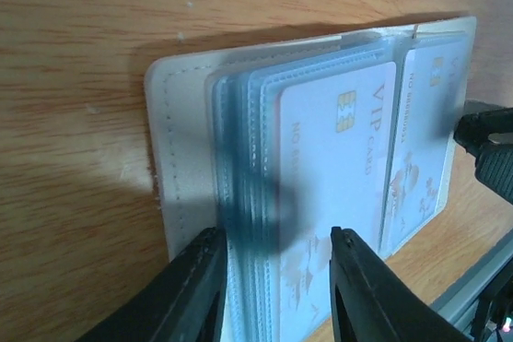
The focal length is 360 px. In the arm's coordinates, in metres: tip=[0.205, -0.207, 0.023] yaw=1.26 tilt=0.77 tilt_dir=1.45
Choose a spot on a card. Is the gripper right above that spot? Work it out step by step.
Card: pixel (335, 118)
Going straight down, the gripper lands at: (267, 240)
Gap right in the image ≈ 0.024 m
Gap up in the image ≈ 0.030 m
Image right, in the arm's axes = (cos(yaw), sin(yaw)) = (cos(1.26), sin(1.26)) = (0.306, 0.952)
Image up, in the arm's axes = (-sin(yaw), cos(yaw)) = (-0.952, 0.306)
Move = gap right × image right + gap up × image up = 0.024 × (0.306, 0.952) + 0.030 × (-0.952, 0.306) = (-0.021, 0.032) m
New position = tip + move = (0.205, -0.207) + (-0.021, 0.032) = (0.184, -0.175) m
Distance to move = √((-0.021)² + 0.032²) = 0.038 m
Lined up (within 0.02 m)? 0.038 ≥ 0.02, so no
